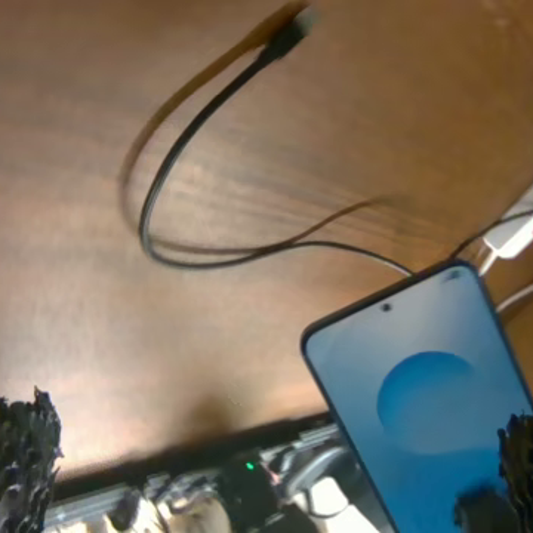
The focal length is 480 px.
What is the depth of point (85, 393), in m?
0.345
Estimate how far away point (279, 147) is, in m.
0.270
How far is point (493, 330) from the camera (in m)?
0.186
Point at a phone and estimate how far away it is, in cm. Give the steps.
Location: (409, 354)
Opposite edges: (350, 443), (517, 364)
Size in pixels = sqrt((517 - 350)^2 + (443 - 364)^2) = 185 px
Actual size ≈ 7.4 cm
Distance = focal length * actual size / size in pixels = 480 * 7.4 / 185 = 19.2 cm
